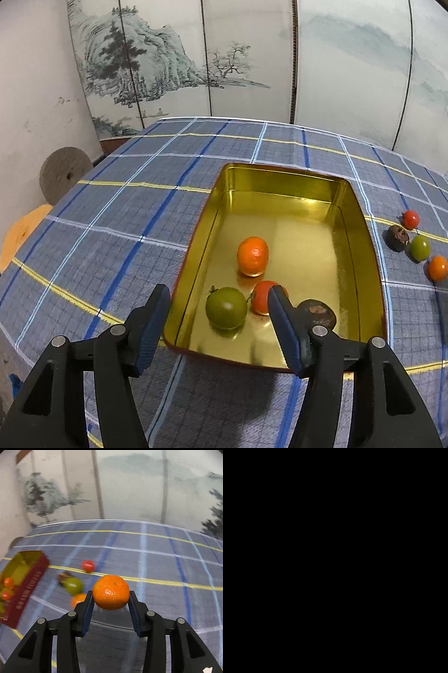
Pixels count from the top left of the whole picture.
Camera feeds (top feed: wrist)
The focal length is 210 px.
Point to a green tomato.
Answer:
(420, 247)

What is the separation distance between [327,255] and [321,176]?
0.353ft

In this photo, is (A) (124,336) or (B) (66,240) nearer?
(A) (124,336)

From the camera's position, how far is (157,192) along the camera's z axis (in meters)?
0.325

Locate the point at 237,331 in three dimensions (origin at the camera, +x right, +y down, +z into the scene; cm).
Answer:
(1.3, 9.6, 17.4)

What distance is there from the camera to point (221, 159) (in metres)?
0.388

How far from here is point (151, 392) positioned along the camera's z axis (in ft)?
0.433

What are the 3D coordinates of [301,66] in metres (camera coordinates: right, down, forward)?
(0.306, -0.621, 0.618)

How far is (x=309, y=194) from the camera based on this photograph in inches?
11.23

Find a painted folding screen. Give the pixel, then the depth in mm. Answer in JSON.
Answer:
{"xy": [251, 62], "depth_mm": 736}

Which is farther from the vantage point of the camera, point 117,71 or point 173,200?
point 117,71

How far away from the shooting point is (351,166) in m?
0.373

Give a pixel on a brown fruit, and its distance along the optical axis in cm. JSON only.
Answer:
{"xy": [317, 312], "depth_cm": 15.6}

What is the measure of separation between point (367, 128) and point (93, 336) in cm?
106.1

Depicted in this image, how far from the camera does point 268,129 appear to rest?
498 mm

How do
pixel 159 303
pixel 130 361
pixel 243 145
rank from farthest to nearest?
pixel 243 145 → pixel 159 303 → pixel 130 361

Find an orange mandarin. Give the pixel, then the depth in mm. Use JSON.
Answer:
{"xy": [252, 255], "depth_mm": 192}

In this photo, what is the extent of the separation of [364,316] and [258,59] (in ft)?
3.182

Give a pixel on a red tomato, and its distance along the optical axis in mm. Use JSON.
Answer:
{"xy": [261, 297], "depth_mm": 170}

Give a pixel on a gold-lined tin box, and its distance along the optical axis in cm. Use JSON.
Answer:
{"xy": [286, 193], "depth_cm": 29.4}

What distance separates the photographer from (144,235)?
0.857 ft

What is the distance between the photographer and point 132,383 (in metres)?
0.136

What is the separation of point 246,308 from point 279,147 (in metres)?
0.361
